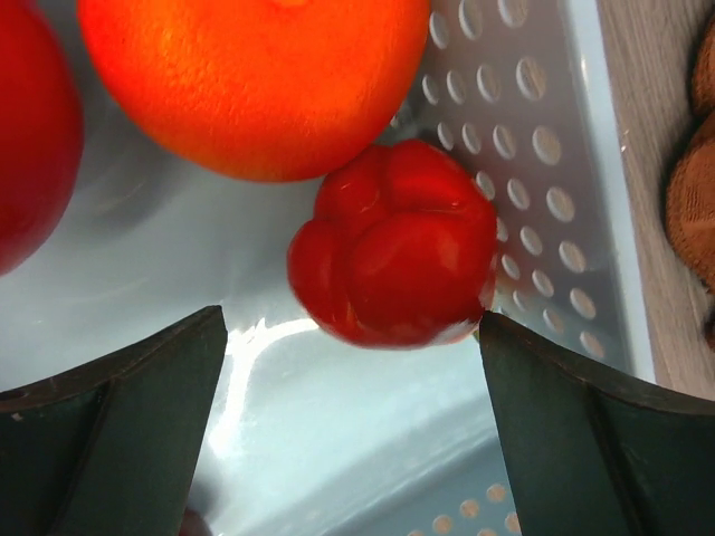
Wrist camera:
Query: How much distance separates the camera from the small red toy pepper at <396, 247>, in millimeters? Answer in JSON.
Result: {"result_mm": 113}
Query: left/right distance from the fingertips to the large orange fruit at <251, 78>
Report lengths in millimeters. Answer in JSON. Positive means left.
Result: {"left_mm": 19}
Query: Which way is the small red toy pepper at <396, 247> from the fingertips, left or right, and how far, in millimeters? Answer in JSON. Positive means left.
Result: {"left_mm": -12}
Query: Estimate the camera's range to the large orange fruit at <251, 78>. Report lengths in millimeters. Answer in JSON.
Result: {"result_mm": 88}
